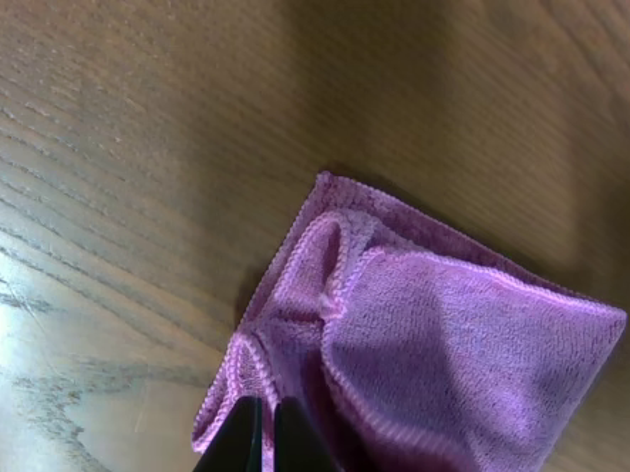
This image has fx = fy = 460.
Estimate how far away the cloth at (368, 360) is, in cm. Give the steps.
Physical span ≈ 14.6 cm
Opposite edges: (250, 302), (550, 450)
Apparent span = sqrt((550 - 250)^2 + (450 - 302)^2) = 335 px
Distance from the camera = focal length * physical span / apparent span = 460 * 14.6 / 335 = 20.0 cm
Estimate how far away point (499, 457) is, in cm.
19.4
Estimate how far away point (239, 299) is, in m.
0.187
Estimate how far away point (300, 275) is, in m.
0.171
